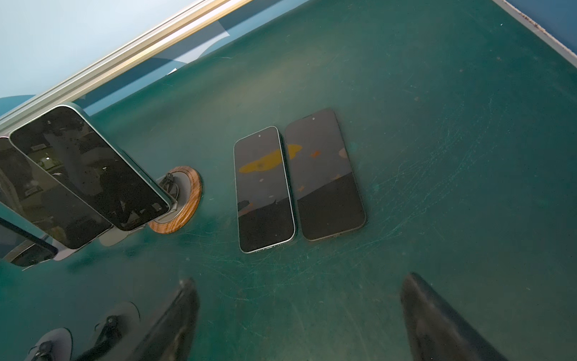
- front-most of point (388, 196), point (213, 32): point (388, 196)
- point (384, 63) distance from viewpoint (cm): 31
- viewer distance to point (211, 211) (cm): 33
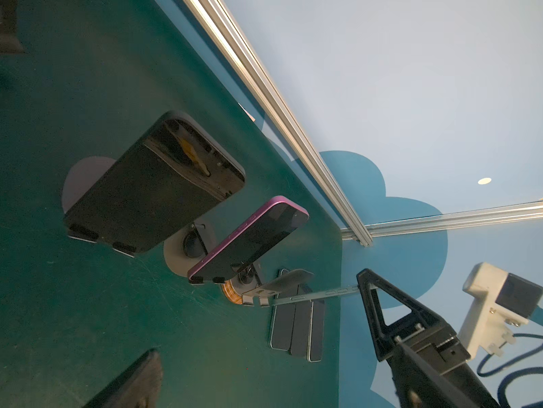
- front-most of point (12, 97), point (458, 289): point (12, 97)
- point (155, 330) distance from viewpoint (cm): 26
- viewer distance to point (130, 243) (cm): 21
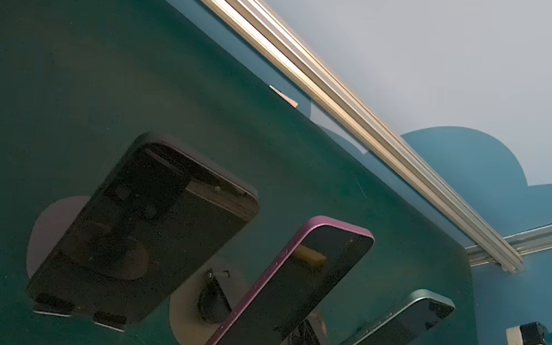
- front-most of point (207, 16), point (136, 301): point (136, 301)
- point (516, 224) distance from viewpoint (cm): 69
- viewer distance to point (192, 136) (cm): 41
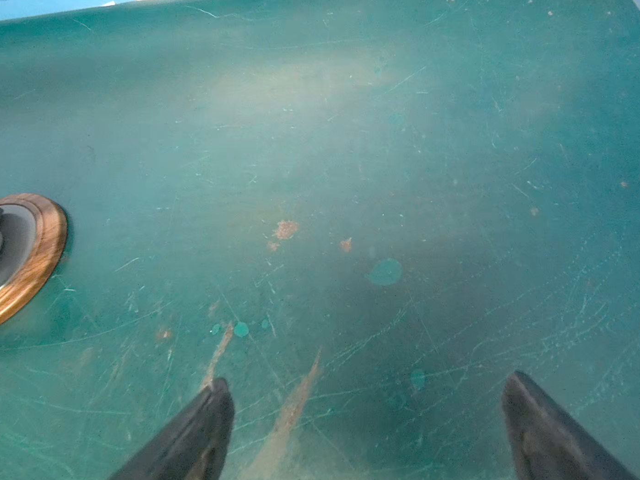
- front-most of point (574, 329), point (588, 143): point (574, 329)
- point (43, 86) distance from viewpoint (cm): 32
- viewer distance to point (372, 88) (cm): 24
